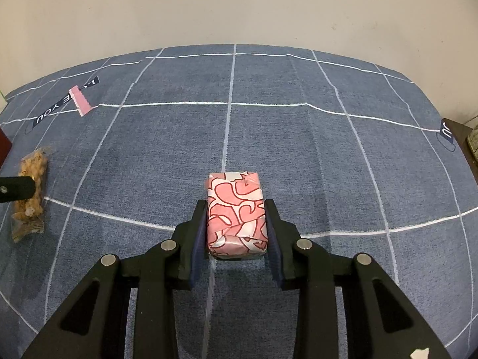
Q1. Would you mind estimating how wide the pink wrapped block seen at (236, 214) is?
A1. about 0.030m

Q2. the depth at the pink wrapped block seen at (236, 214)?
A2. about 0.101m

